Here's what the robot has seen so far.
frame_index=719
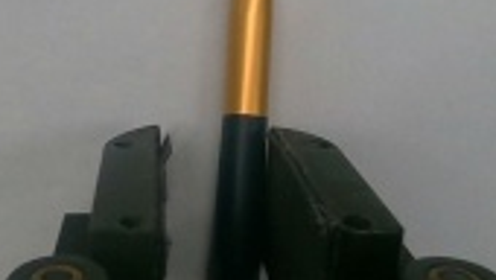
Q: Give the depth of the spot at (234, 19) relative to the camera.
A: 0.110 m or so.
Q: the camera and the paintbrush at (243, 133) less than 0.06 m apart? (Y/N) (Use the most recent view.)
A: N
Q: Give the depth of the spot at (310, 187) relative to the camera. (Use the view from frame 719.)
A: Around 0.081 m.
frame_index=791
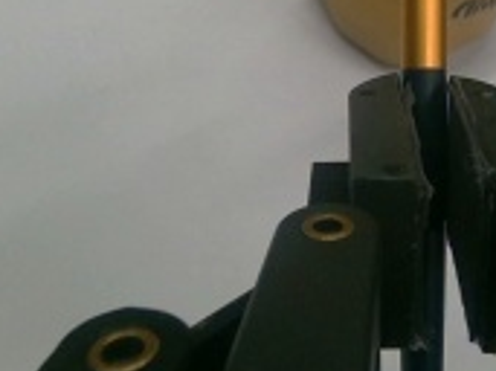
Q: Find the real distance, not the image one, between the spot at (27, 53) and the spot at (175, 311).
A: Straight line: 0.111 m.
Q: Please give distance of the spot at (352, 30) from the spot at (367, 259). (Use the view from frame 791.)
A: I get 0.182 m.
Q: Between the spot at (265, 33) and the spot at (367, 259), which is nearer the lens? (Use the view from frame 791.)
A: Going with the spot at (367, 259).
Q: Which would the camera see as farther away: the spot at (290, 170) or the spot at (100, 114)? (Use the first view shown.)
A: The spot at (100, 114) is further away.
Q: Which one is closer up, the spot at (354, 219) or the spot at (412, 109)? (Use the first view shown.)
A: It looks like the spot at (354, 219) is nearer.
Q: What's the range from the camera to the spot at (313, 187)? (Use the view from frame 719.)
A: Around 0.081 m.
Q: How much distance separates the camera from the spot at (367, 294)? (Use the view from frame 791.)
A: It's about 0.064 m away.
